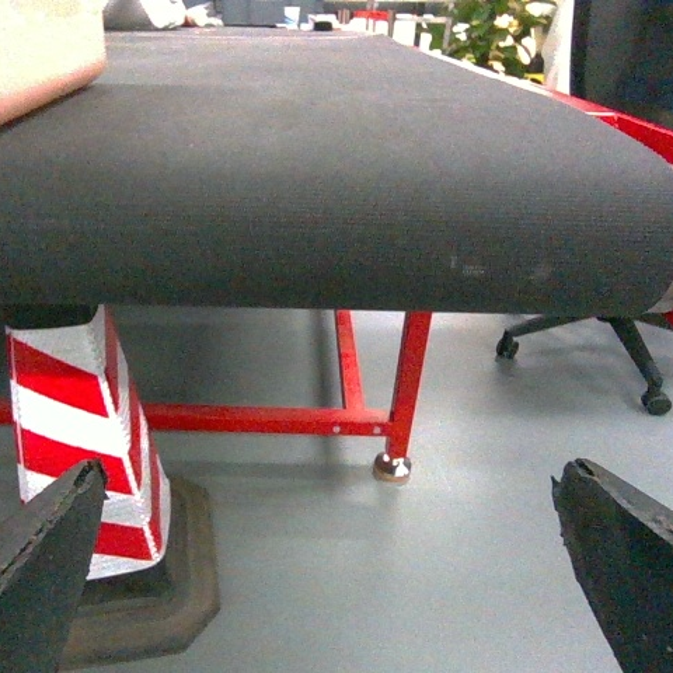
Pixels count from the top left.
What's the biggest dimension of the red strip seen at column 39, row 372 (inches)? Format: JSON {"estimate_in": 5.1}
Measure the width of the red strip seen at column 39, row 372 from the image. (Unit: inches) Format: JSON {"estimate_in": 2.1}
